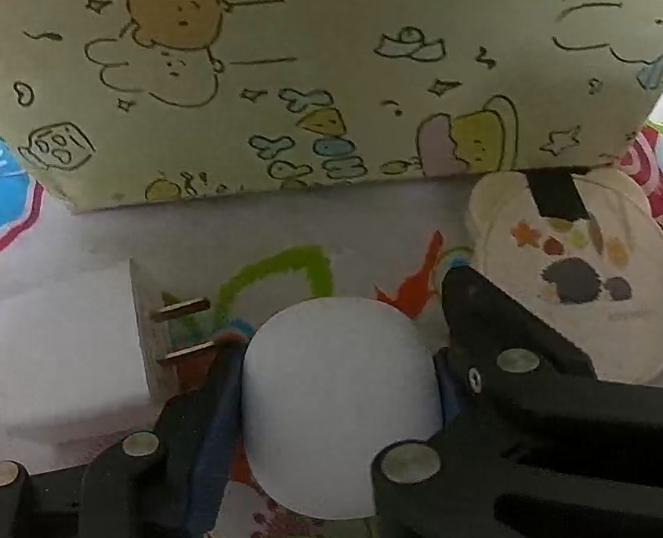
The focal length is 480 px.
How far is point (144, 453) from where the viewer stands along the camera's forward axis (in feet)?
0.235

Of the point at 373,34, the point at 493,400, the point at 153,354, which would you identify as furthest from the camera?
the point at 153,354

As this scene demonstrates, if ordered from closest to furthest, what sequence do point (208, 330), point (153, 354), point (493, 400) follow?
point (493, 400)
point (153, 354)
point (208, 330)

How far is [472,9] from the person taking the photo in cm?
8.5

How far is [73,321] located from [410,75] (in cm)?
10.0

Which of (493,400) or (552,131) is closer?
(493,400)

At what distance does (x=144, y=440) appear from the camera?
0.247 ft

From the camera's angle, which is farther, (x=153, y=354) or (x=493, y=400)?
(x=153, y=354)

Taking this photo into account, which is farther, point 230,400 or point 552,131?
point 552,131

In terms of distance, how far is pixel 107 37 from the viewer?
0.081 metres

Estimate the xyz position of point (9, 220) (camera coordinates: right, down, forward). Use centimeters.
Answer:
(-11.8, -1.5, 14.8)

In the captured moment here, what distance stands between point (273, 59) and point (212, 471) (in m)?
0.082

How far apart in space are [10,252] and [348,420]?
0.130 metres

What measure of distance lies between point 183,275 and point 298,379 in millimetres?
57

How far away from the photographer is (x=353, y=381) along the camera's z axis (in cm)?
10.0

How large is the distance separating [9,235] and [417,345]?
14.4 cm

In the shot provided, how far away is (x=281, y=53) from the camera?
9.3 centimetres

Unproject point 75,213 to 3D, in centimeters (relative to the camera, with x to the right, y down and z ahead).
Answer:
(-8.7, -1.8, 14.7)

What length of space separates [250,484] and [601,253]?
0.396ft

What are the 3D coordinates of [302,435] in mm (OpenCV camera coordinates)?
(-6, 35, 97)

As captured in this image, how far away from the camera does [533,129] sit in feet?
0.405

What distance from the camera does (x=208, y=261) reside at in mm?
141

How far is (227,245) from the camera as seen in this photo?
0.143 metres
